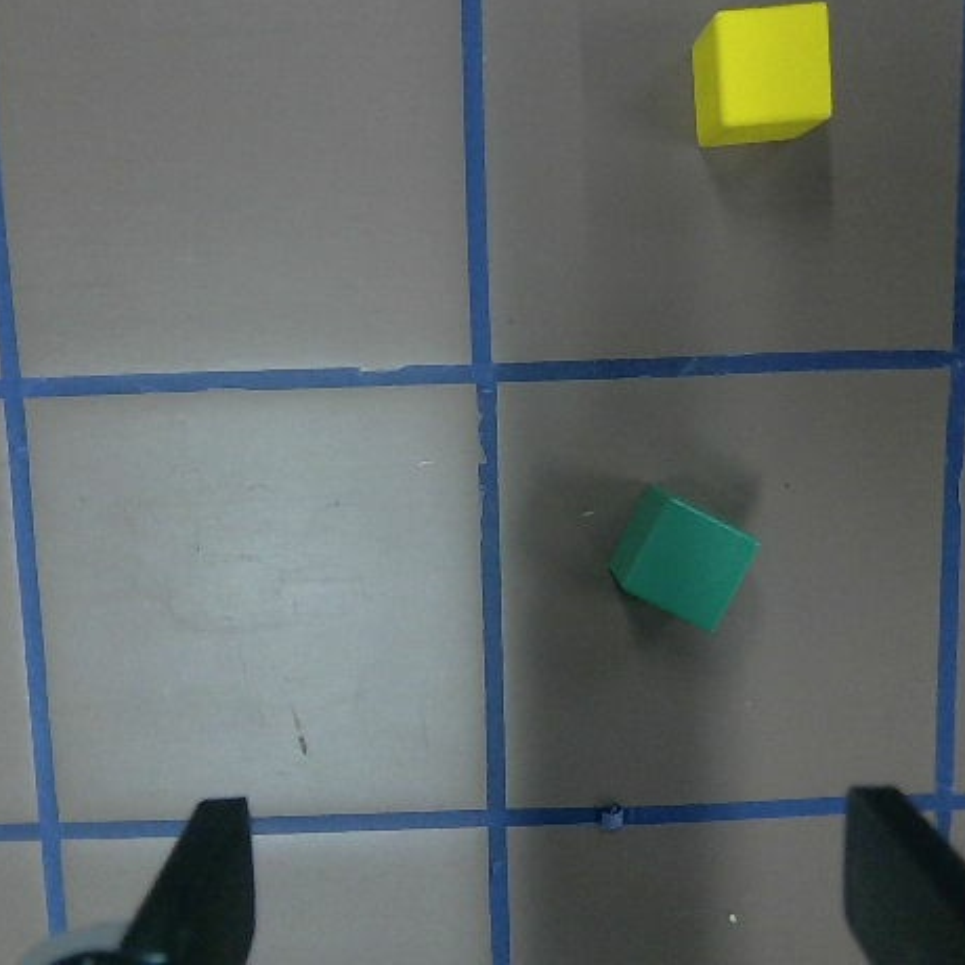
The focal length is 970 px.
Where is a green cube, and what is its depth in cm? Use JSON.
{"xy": [680, 561], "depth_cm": 45.2}
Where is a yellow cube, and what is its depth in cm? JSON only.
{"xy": [760, 57], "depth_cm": 42.7}
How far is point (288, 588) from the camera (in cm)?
50.5
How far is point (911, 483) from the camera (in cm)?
50.0
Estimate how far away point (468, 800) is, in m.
0.520
